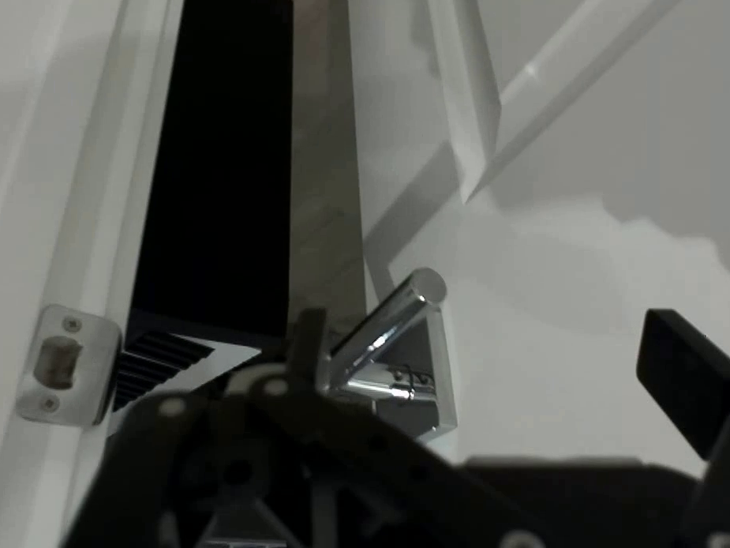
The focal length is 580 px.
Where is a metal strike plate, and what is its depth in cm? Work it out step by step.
Location: (76, 341)
Endpoints: (55, 423), (86, 313)
Apparent span = √((86 − 55)² + (423 − 313)²) = 114 px
Actual span ≈ 5.7 cm
Distance = focal length × actual span / apparent span = 580 × 5.7 / 114 = 29.0 cm
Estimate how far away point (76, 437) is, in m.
0.28
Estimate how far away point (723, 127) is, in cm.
20.9
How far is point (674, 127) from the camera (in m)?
0.23
